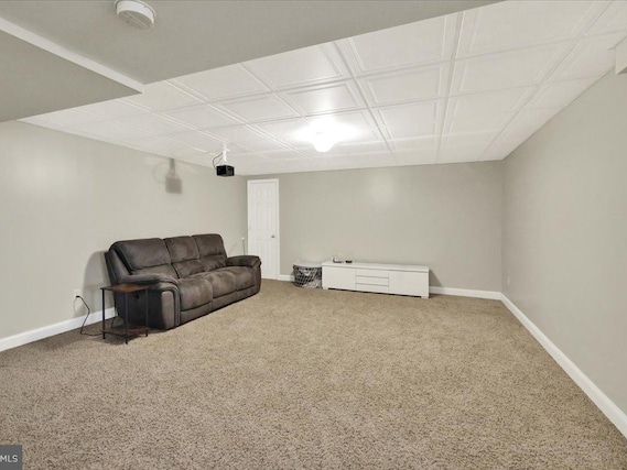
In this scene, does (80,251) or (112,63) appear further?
(80,251)

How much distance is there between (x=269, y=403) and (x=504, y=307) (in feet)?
13.4

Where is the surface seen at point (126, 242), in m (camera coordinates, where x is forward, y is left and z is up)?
(4.02, 2.45, -0.10)

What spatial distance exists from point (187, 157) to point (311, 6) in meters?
4.36

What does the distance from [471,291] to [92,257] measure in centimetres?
579

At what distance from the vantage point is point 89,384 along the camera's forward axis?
95.7 inches

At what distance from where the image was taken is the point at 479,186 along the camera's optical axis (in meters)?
5.46

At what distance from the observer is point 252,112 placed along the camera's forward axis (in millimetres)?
2942

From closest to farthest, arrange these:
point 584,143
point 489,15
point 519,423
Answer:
1. point 489,15
2. point 519,423
3. point 584,143

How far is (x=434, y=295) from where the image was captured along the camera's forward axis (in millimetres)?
5610

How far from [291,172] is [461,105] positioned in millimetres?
4161

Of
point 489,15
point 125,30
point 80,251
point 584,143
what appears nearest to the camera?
point 125,30

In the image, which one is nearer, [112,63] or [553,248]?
[112,63]

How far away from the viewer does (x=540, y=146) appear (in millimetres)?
3530

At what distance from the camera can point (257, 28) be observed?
1.34 m

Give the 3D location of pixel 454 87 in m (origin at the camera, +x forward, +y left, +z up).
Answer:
(2.47, -1.06, 1.12)

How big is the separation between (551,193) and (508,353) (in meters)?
1.60

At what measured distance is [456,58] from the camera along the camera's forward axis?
2.04 m

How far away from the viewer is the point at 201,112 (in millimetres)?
2918

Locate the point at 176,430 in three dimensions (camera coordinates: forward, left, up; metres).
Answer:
(1.91, 0.84, -1.20)

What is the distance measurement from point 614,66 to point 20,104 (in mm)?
3959

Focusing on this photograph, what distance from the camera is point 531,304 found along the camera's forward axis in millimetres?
3783

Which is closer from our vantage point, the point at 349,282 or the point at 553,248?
the point at 553,248
